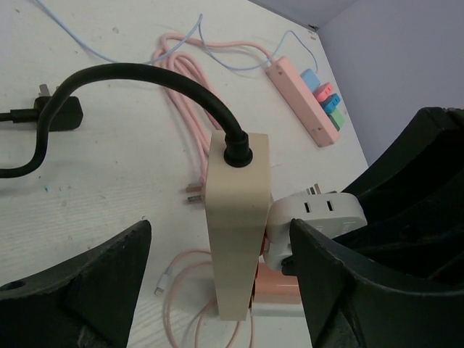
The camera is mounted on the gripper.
Q: From the wrist camera's view, which side of the white charger at pixel (336, 214) faces toward the gripper: left or right? Return JSON.
A: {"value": "left"}
Q: If a torch held at the camera lights two identical objects, which ends up lit more weakly, the white charger at pixel (336, 214) or the black plug at pixel (68, 119)? Return JSON.
A: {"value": "the black plug"}
Q: In the OpenGL convention, where the camera looks down the negative z axis, which object has a z value nearer to zero, the black plug at pixel (68, 119) or the white charger at pixel (336, 214)? Return JSON.
A: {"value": "the white charger"}
Q: After releasing the black plug at pixel (68, 119), which way in the camera image should the wrist move to get to the white charger at pixel (336, 214), right or left? Return JSON.
A: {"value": "right"}
